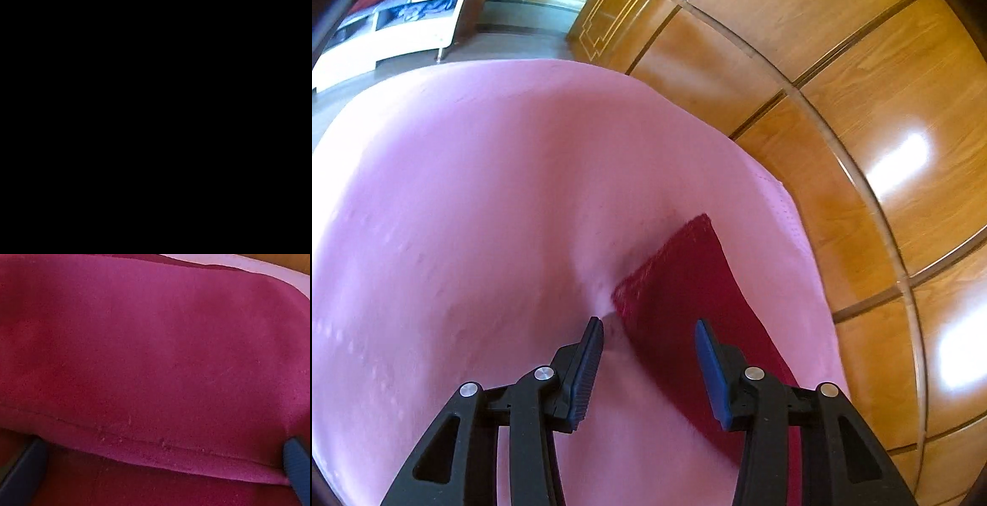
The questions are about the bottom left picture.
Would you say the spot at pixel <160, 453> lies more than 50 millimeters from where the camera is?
yes
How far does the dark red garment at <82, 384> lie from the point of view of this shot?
around 117 millimeters
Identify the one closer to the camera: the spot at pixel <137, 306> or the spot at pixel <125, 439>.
the spot at pixel <125, 439>
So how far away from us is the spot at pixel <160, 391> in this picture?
around 119 millimeters
